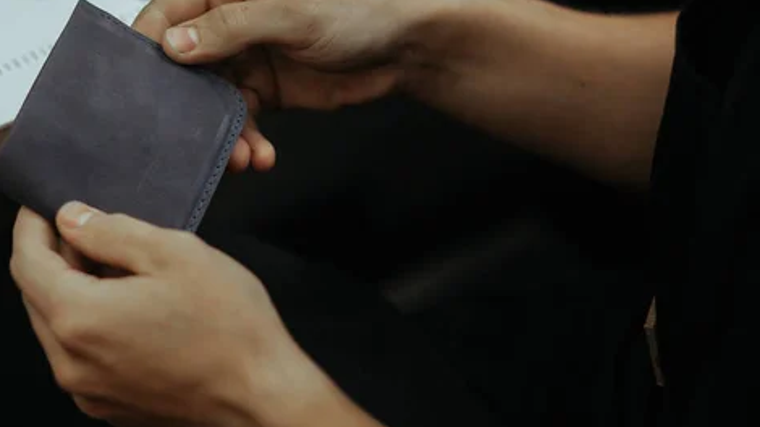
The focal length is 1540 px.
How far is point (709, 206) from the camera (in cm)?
65.7
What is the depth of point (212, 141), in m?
0.724
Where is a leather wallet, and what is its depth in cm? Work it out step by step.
Position in the image: (118, 130)
Edge pixels: (15, 123), (238, 133)
Span in pixels = sqrt((238 - 15)^2 + (133 - 123)^2) = 223 px
Real span ≈ 10.3 cm
Depth = focal length * real span / span in pixels = 1540 * 10.3 / 223 = 71.1 cm
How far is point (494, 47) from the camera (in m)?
0.830
